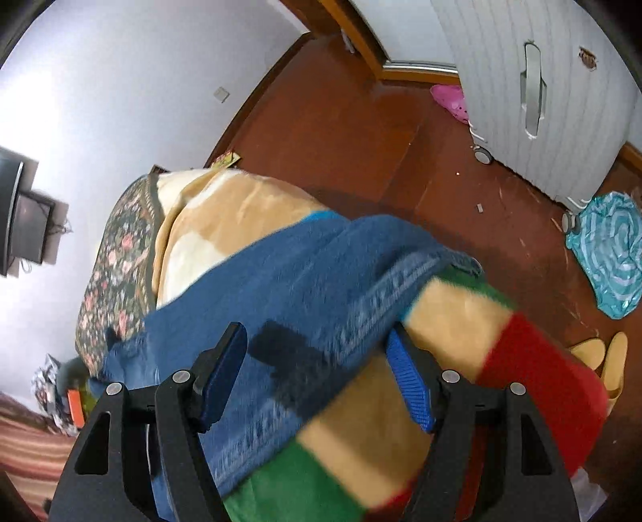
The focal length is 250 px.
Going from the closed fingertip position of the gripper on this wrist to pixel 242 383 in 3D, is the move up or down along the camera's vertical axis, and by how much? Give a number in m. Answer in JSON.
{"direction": "down", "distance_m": 0.027}

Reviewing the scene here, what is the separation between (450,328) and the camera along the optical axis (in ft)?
0.29

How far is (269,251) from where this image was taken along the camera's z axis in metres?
0.17

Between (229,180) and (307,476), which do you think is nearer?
(307,476)

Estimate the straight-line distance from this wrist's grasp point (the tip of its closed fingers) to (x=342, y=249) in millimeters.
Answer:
49

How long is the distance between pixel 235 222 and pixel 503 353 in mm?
215

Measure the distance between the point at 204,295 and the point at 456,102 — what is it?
889 mm

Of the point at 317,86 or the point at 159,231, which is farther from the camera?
the point at 317,86

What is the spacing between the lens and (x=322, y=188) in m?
0.88

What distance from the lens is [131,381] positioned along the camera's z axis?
0.29m

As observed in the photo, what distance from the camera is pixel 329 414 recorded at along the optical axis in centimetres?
9.5

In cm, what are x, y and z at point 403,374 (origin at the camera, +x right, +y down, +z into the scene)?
(3.5, 4.2, 8.4)

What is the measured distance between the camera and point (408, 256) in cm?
11.7

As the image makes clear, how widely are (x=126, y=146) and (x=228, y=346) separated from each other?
157.9cm

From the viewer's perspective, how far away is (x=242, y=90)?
132.3cm

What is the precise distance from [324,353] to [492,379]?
0.249 feet

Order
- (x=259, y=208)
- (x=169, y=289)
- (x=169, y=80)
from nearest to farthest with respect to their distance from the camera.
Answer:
(x=259, y=208)
(x=169, y=289)
(x=169, y=80)

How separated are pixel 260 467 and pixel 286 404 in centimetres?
3.9

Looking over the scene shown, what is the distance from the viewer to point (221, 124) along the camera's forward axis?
4.479ft

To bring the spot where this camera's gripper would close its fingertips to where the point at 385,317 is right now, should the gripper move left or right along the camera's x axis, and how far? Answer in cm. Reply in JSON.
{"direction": "right", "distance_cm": 3.1}

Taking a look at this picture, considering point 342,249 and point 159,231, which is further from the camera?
point 159,231

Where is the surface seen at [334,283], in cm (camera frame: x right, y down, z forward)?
(1.1, 0.9, 12.5)

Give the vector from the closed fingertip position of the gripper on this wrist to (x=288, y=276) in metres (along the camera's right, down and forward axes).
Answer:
(-0.015, -0.030, 0.014)

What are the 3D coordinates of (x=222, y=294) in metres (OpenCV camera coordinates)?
(-0.066, 0.020, 0.171)

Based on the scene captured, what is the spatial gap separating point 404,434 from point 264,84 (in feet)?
6.23

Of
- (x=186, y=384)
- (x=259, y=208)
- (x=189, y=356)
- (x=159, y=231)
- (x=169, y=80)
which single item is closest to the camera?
(x=186, y=384)

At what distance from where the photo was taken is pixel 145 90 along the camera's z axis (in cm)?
90.4
